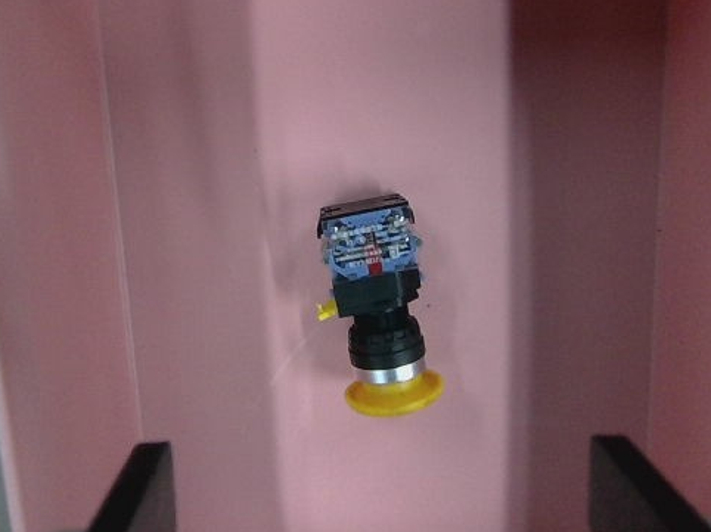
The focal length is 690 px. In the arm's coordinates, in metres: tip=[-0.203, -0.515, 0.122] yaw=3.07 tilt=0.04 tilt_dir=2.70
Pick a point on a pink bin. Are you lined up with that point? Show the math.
Pink bin: pixel (28, 223)
Where the gripper would land: (349, 330)
Gap right in the image ~ -0.094 m
Gap up in the image ~ 0.050 m
Image right, in the arm's axes = (cos(yaw), sin(yaw)) = (cos(3.07), sin(3.07)) = (-0.997, 0.072)
Image up, in the arm's axes = (-sin(yaw), cos(yaw)) = (-0.072, -0.997)
Move = gap right * image right + gap up * image up = -0.094 * (-0.997, 0.072) + 0.050 * (-0.072, -0.997) = (0.090, -0.057) m
Goal = tip + move = (-0.203, -0.515) + (0.090, -0.057) = (-0.113, -0.572) m
Length of the move = sqrt(0.090**2 + (-0.057)**2) = 0.107 m
Lined up (within 0.02 m)? 0.107 >= 0.02, so no
